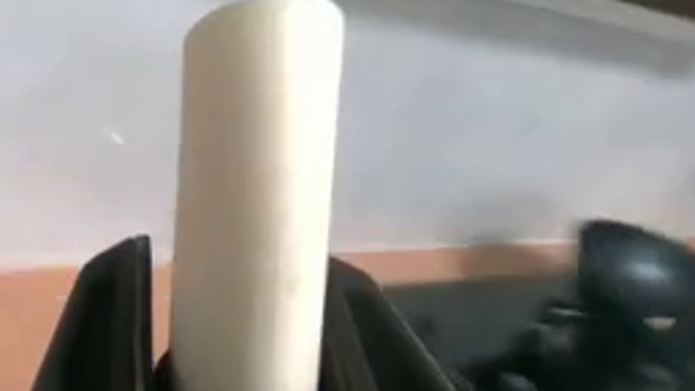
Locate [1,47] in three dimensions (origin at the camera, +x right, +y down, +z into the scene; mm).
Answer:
(-264, -115, 656)

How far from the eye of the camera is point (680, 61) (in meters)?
1.273

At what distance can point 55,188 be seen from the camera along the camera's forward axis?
779 mm

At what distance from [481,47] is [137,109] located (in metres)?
0.403

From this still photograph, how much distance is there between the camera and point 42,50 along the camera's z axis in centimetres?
68.2

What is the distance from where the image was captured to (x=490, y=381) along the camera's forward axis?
3.336 feet

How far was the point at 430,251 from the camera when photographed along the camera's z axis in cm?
122.6

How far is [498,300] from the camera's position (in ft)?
3.889

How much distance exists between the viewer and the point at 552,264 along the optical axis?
134.6cm

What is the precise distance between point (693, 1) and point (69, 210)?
2.209ft

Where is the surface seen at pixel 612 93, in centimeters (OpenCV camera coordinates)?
(32.3, -12.2, 123.2)

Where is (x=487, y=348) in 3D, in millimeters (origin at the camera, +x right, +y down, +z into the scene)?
(159, 182, 1077)

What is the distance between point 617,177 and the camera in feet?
4.607

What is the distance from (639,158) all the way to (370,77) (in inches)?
24.41

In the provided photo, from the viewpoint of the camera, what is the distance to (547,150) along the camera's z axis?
1239mm
